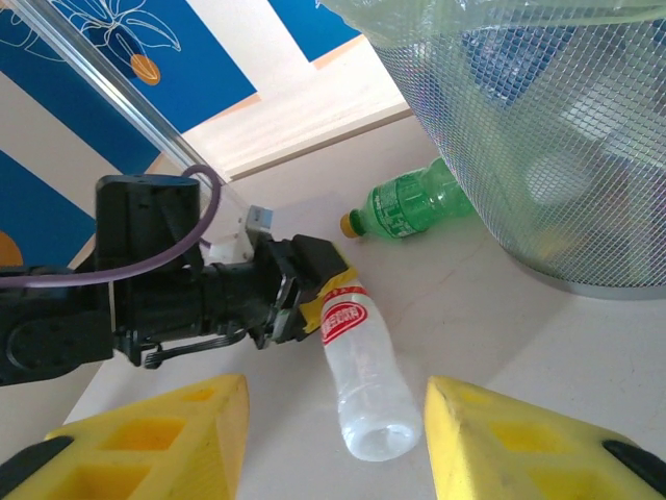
is the spot at (44,107) more distant from the lens than the spot at (286,293)
(Y/N) Y
distance from camera to the spot at (622,422)? Answer in a sentence. The photo places the spot at (622,422) at a depth of 23.1 cm.
100 cm — is the spot at (146,169) closer than that to the camera? (Y/N) Y
Could you estimate how far the spot at (519,79) is from the camera? Answer in a sentence. Measured from the camera, the spot at (519,79) is 17.5 cm away.
Depth comparison between the spot at (648,132) and the spot at (319,99): which is farther? Answer in a sentence. Of the spot at (648,132) and the spot at (319,99), the one farther from the camera is the spot at (319,99).
Not the pixel distance, the real one: how far is the spot at (146,169) from the spot at (622,422)? Answer in a sentence. The spot at (622,422) lies at a distance from the spot at (146,169) of about 86.2 cm.
How far apart are the spot at (319,99) and the spot at (286,293) in real space, point to point? Answer in a sentence. The distance of the spot at (319,99) from the spot at (286,293) is about 46.2 cm.
